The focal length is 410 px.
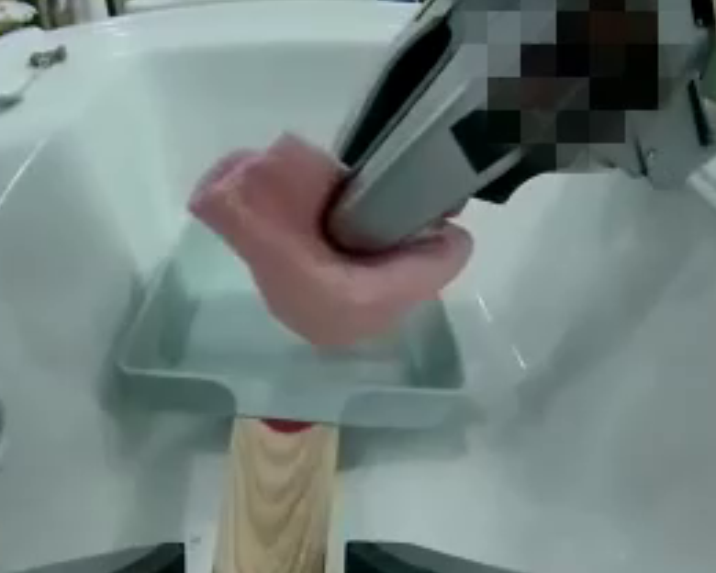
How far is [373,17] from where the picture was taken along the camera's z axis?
1.107 feet

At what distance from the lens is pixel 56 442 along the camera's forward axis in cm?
11.8

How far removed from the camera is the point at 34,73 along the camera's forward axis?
22.4 cm

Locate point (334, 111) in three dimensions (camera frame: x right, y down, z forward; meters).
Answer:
(-0.016, -0.142, 0.330)

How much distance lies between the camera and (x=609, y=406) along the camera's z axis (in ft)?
0.762

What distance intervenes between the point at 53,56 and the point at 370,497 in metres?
0.377

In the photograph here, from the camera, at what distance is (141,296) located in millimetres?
233

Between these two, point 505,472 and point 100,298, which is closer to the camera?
point 100,298

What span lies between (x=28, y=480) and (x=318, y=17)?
0.375m

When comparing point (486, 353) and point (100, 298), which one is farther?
point (486, 353)

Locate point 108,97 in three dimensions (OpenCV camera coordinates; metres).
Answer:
(-0.150, -0.125, 0.224)

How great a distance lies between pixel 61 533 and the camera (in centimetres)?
10.5

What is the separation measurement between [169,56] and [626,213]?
1.064 feet

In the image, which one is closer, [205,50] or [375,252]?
[375,252]

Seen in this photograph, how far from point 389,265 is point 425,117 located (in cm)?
5.3

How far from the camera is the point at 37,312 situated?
0.125m

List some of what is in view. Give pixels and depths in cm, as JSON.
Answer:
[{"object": "scrubber", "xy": [309, 230], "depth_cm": 14.6}, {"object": "pan", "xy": [185, 359], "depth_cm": 21.8}]

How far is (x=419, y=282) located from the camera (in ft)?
0.522
